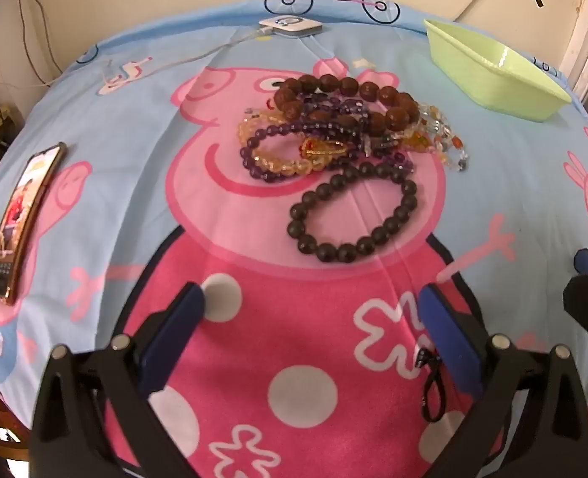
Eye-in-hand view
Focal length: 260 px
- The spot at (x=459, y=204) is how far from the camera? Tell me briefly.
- It's roughly 13.2 cm from the lens.
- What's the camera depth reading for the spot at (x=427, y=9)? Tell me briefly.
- Depth: 28.9 cm.
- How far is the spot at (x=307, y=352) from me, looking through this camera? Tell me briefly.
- It's 10.3 cm away.
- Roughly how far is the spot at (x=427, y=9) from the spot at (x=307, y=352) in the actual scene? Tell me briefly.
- I'd say 55.5 cm.
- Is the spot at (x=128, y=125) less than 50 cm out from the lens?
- Yes
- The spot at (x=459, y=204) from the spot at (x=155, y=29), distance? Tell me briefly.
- Just about 54.0 cm.
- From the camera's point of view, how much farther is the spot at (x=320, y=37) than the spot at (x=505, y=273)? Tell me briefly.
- It's 15.8 cm farther away.
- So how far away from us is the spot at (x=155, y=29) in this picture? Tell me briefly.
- It's 31.1 cm away.
